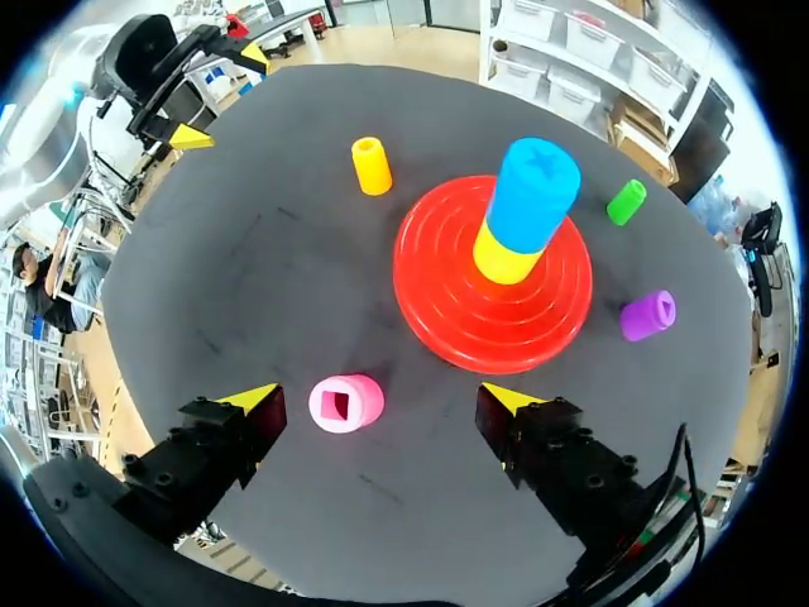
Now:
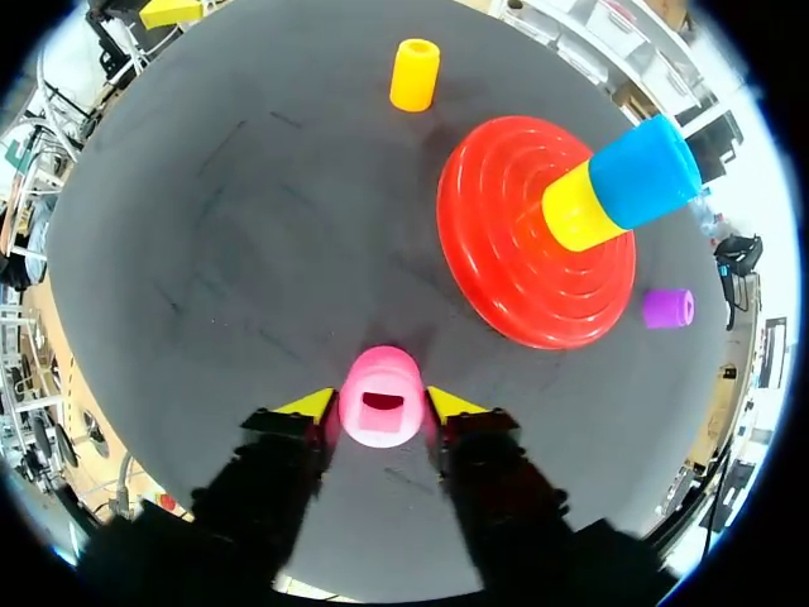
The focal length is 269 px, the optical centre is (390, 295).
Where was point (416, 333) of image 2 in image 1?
[380, 365]
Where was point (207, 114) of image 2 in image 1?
[233, 206]
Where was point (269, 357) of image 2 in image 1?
[278, 384]
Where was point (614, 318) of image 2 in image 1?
[568, 337]
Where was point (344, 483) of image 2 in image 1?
[330, 488]
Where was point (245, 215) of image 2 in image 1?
[263, 285]
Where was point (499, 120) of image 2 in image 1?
[439, 188]
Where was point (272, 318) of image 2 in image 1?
[280, 356]
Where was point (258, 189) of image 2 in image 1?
[271, 266]
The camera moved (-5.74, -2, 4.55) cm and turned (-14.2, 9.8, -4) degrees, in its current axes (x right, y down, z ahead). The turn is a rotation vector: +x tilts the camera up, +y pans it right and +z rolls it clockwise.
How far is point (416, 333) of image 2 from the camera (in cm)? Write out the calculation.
Match in image 1: (380, 365)
Lens distortion: small
Without the rotation = (380, 365) rotated by (14.2, -9.8, 4) degrees = (332, 295)
Disparity in x = 332 - 416 = -84 px
Pixels from centre = 332 - 390 = -58 px
Depth = (focal length * move right - pixels from centre * move ahead) / disparity = (269 * (-5.74) - (-58) * 4.55) / (-84) = (-1544.06 - (-263.9)) / (-84) = -1280.16 / (-84) = 15.2 cm
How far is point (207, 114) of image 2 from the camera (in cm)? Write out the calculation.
Match in image 1: (233, 206)
Lens distortion: too large to triangulate
Depth by eye ~ 15.3 cm
